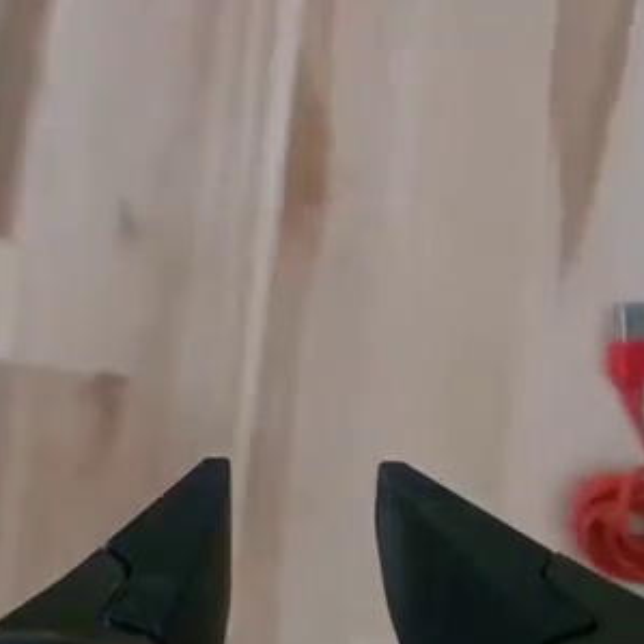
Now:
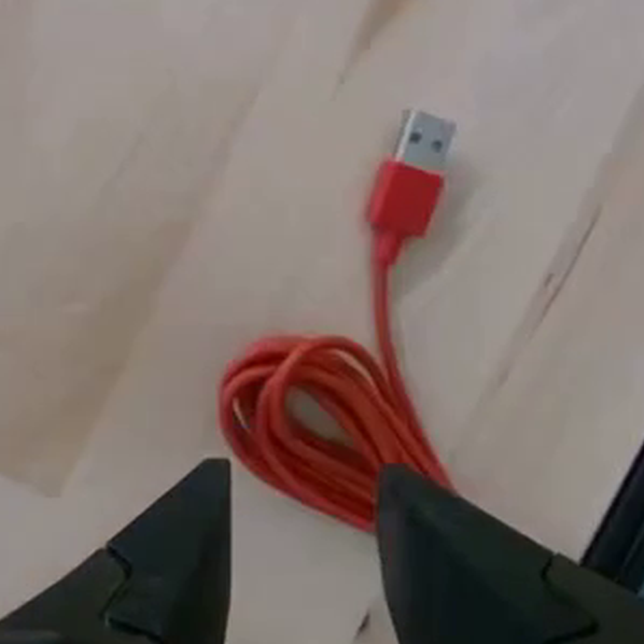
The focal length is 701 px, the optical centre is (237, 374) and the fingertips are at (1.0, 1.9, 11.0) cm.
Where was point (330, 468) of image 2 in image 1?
out of view
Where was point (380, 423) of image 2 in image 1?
out of view
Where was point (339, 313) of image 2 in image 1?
[620, 449]
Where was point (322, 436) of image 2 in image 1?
out of view
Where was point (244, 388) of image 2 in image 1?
[594, 523]
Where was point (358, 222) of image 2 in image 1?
[608, 386]
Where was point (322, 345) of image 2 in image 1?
[637, 475]
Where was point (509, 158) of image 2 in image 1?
out of view
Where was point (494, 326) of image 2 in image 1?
out of view
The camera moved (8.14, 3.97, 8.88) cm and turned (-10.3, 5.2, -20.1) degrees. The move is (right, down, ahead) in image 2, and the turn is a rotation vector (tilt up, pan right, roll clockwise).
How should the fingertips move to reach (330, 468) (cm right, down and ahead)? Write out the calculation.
Same point in image 1: out of view, so can't triangulate
Depth ~ 17.8 cm
Right of the camera = (x - centre x) * depth / focal length = (330 - 237) * 17.8 / 701 = 2.4 cm
Down from the camera = (y - centre y) * depth / focal length = (468 - 374) * 17.8 / 701 = 2.4 cm
From the fingertips = (right, down, depth) - fingertips = (2.4, 2.4, 17.8) - (1.0, 1.9, 11.0) = (1.4, 0.5, 6.8) cm
Is that point where the fingertips would close? no
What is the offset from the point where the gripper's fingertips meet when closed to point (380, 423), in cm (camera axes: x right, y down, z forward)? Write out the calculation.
Same point in image 1: out of view, so can't triangulate
Depth ~ 17.5 cm
Right of the camera = (x - centre x) * depth / focal length = (380 - 237) * 17.5 / 701 = 3.6 cm
Down from the camera = (y - centre y) * depth / focal length = (423 - 374) * 17.5 / 701 = 1.2 cm
From the fingertips = (right, down, depth) - fingertips = (3.6, 1.2, 17.5) - (1.0, 1.9, 11.0) = (2.6, -0.7, 6.5) cm
Is that point where the fingertips would close? no
